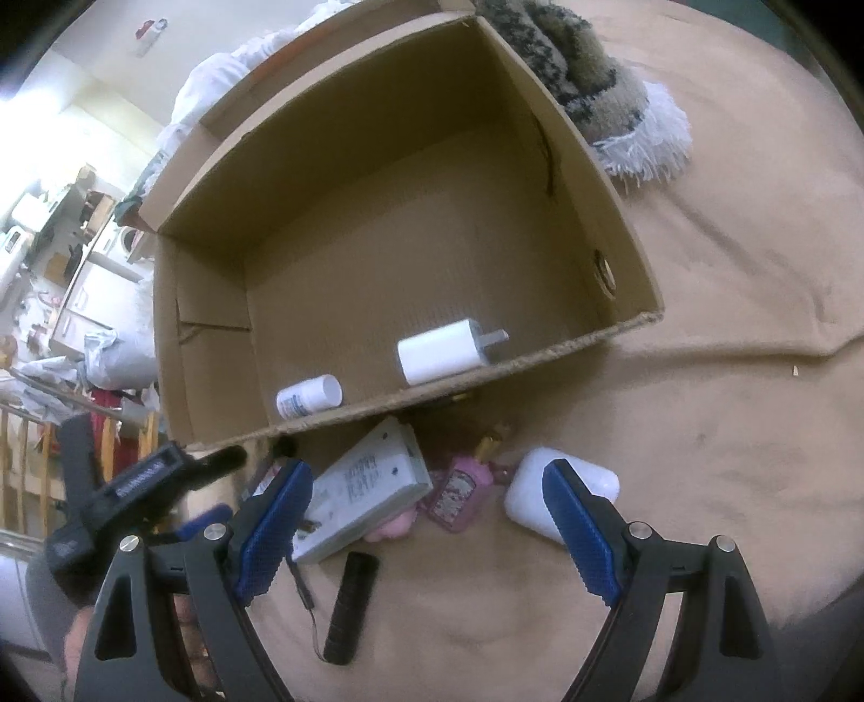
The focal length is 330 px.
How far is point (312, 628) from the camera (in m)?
0.187
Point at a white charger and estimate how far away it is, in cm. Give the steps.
Pixel: (447, 351)
Opposite edges: (400, 366), (506, 332)
Apparent span = sqrt((506 - 400)**2 + (366 - 332)**2) = 111 px
Physical span ~ 6.1 cm
Distance = focal length * physical span / apparent span = 330 * 6.1 / 111 = 18.1 cm
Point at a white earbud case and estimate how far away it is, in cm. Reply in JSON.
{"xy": [530, 494], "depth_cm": 15.2}
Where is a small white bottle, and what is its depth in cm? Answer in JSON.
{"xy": [307, 397], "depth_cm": 22.6}
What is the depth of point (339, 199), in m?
0.243
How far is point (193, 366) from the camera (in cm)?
21.2
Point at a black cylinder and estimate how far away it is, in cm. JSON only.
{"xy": [351, 607], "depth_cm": 17.1}
